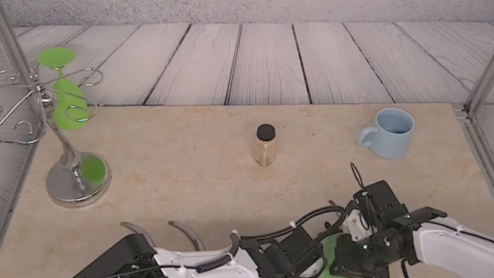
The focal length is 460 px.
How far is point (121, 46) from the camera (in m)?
1.134
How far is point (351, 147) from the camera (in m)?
1.145
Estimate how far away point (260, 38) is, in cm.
111.7
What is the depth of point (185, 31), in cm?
109.5
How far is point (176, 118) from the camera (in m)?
1.230
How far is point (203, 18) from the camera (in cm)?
107.2
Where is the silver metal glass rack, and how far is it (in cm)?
(78, 180), 107.6 cm
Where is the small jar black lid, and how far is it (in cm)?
(264, 139), 105.4 cm
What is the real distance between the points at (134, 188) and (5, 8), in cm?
50.4
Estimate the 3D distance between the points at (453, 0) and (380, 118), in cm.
30.9
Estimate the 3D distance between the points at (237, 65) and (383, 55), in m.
0.371
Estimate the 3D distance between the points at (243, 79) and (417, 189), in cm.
50.9
